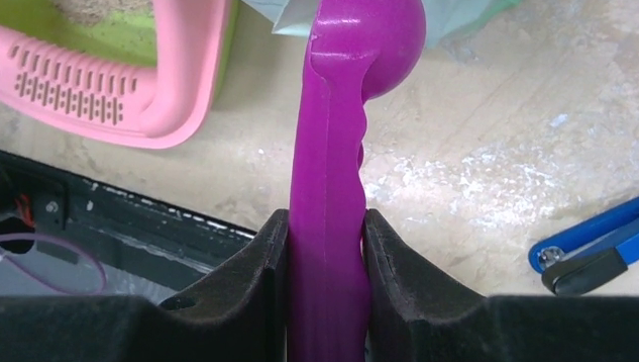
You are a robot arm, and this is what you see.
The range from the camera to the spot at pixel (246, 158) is 49.0 cm.
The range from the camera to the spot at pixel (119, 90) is 40.3 cm.
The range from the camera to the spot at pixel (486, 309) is 3.7 cm.
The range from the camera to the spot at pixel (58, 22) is 49.2 cm.
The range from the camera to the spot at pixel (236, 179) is 50.2 cm.
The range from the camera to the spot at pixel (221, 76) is 44.6 cm.
